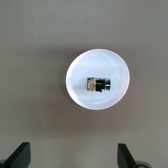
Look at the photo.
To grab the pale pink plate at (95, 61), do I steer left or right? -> right
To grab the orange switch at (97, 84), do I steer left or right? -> right
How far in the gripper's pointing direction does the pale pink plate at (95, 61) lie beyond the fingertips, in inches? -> 10.5
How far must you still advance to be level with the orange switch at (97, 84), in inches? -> 10.0
